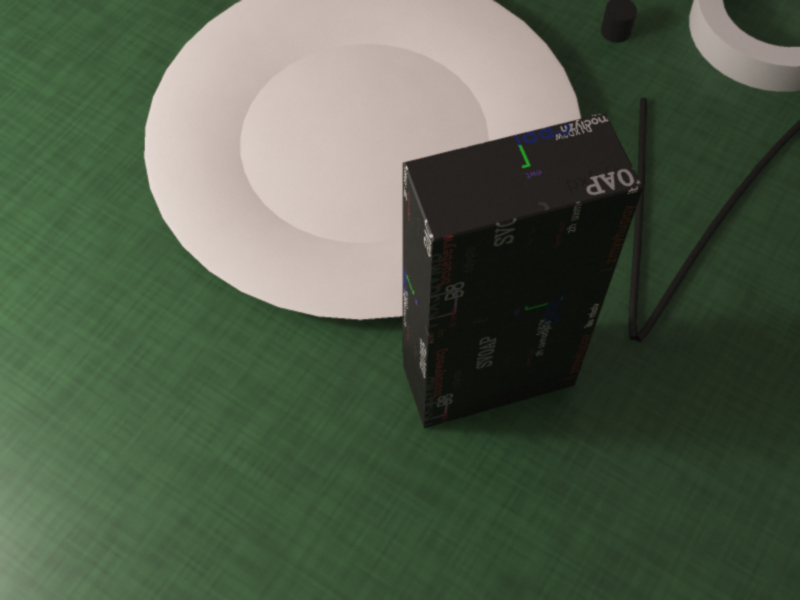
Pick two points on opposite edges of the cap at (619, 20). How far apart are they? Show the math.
Physical size ≈ 1.9 cm
Edges: (604, 17), (633, 24)
Size in the image = √((633 - 604)² + (24 - 17)²) = 30 px
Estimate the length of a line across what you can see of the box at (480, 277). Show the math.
Physical size ≈ 10.7 cm
Edges: (403, 297), (623, 243)
Size in the image = √((623 - 403)² + (297 - 243)²) = 227 px
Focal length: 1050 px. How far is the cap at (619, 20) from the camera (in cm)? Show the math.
Depth = focal length · physical size / size in the image = 1050 · 1.9 / 30 = 66.5 cm
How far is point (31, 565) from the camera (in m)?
0.53
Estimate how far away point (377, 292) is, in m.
0.59
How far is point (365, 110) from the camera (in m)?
0.66
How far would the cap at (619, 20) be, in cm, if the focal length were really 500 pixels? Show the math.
Depth = focal length · physical size / size in the image = 500 · 1.9 / 30 = 31.7 cm
